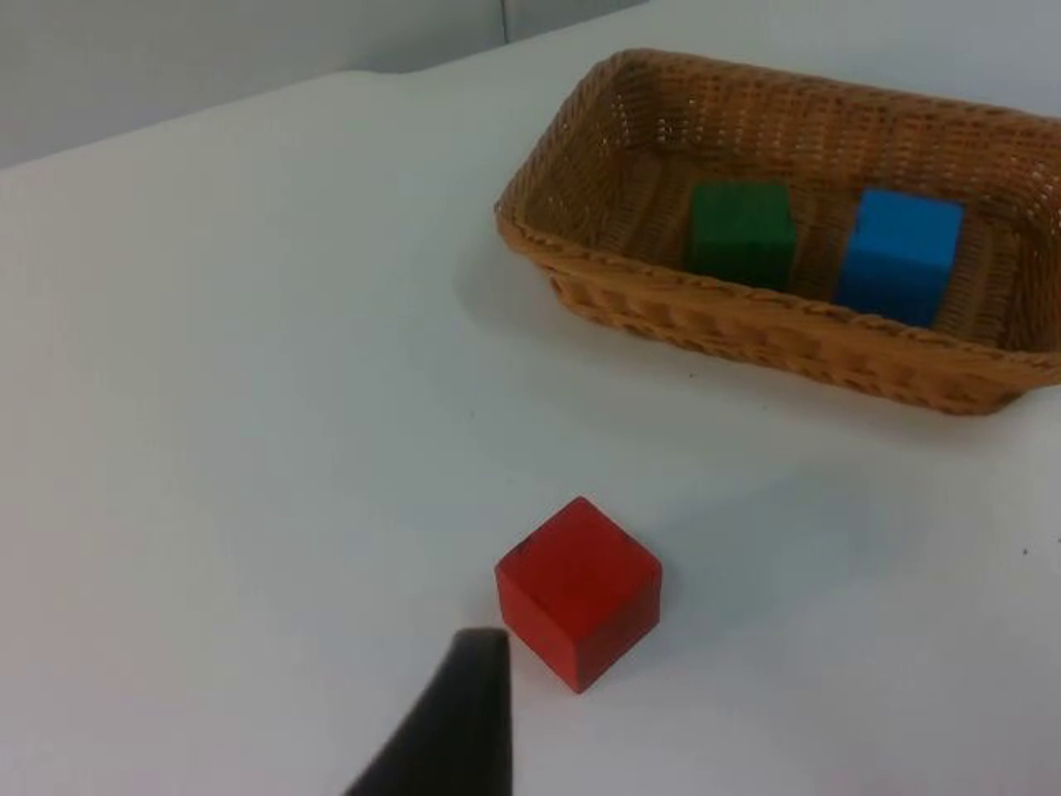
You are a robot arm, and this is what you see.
Question: Should a planner that only sees the left half of the picture be able to grasp the basket @ 746,325?
Answer: no

Question: A puck slides from the basket @ 746,325 horizontally toward the left border of the image. Will it go over the image's central vertical line?
Answer: yes

